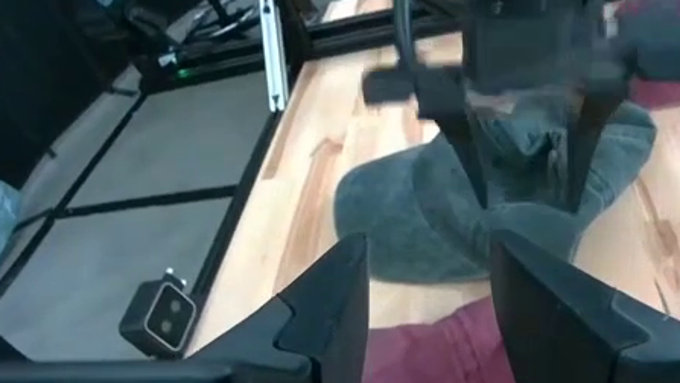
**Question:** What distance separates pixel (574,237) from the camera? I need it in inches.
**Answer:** 12.4in.

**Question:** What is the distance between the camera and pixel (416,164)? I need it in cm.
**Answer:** 40.0cm.

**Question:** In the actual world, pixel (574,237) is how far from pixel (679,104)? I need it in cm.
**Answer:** 21.4cm.

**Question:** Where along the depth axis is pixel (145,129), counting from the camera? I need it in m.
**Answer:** 2.606m.

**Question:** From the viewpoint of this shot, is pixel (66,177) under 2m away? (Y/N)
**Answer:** N.

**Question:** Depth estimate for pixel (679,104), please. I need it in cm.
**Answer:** 41.5cm.

